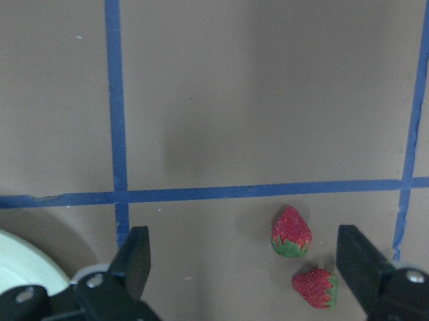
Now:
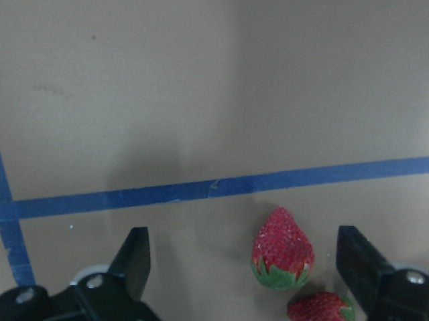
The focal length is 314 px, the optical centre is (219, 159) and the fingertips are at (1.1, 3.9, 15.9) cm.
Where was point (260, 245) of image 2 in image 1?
[278, 228]
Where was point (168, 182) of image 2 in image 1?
[221, 185]
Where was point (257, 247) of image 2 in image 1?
[276, 229]
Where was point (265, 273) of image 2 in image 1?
[281, 245]
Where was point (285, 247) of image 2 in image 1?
[294, 229]
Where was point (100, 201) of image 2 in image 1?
[179, 194]
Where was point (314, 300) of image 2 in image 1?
[310, 273]
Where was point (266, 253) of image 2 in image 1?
[282, 232]
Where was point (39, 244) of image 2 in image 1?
[138, 220]
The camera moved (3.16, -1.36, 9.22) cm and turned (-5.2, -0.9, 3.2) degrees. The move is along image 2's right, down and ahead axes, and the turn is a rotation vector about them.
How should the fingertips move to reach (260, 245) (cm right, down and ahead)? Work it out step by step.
In image 1: (278, 228)
Lens distortion: small
With the camera's turn undone = (278, 228) rotated by (5.2, 0.9, -3.2) degrees = (285, 195)
Disparity in y = 195 - 245 = -50 px
Pixels from centre = 195 - 159 = 36 px
Depth = (focal length · move down - pixels from centre · move ahead) / disparity = (314 · (-1.36) - 36 · 9.22) / (-50) = (-427.04 - 331.92) / (-50) = -758.96 / (-50) = 15.2 cm
Right of the camera = (x - centre x) · depth / focal length = (260 - 219) · 15.2 / 314 = 2.0 cm
Down from the camera = (y - centre y) · depth / focal length = (245 - 159) · 15.2 / 314 = 4.2 cm
Offset = (right, down, depth) - fingertips = (2.0, 4.2, 15.2) - (1.1, 3.9, 15.9) = (0.9, 0.3, -0.7) cm
Between the fingers? yes
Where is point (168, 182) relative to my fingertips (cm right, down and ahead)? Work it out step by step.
In image 1: (221, 185)
Lens distortion: small
With the camera's turn undone = (221, 185) rotated by (5.2, 0.9, -3.2) degrees = (227, 156)
Disparity in x = 227 - 168 = 59 px
Pixels from centre = 227 - 219 = 8 px
Depth = (focal length · move right - pixels from centre · move ahead) / disparity = (314 · 3.16 - 8 · 9.22) / 59 = (992.24 - 73.76) / 59 = 918.48 / 59 = 15.6 cm
Right of the camera = (x - centre x) · depth / focal length = (168 - 219) · 15.6 / 314 = -2.5 cm
Down from the camera = (y - centre y) · depth / focal length = (182 - 159) · 15.6 / 314 = 1.1 cm
Offset = (right, down, depth) - fingertips = (-2.5, 1.1, 15.6) - (1.1, 3.9, 15.9) = (-3.6, -2.8, -0.3) cm
Between the fingers? no
